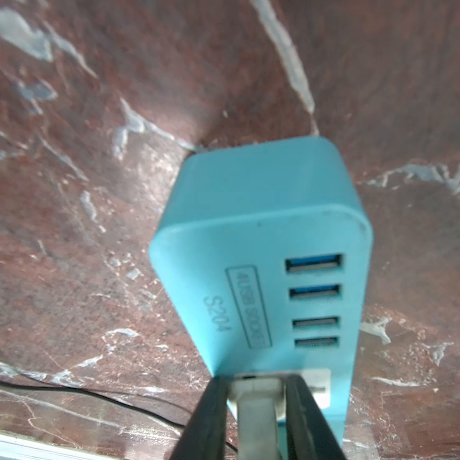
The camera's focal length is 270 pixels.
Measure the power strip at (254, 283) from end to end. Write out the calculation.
True size ≈ 7.0 cm
Endpoints: (241, 377), (276, 141)
Apparent size = sqrt((276 - 241)^2 + (377 - 141)^2) = 239 px
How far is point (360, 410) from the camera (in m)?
0.195
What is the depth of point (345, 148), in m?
0.076
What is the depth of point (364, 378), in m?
0.163
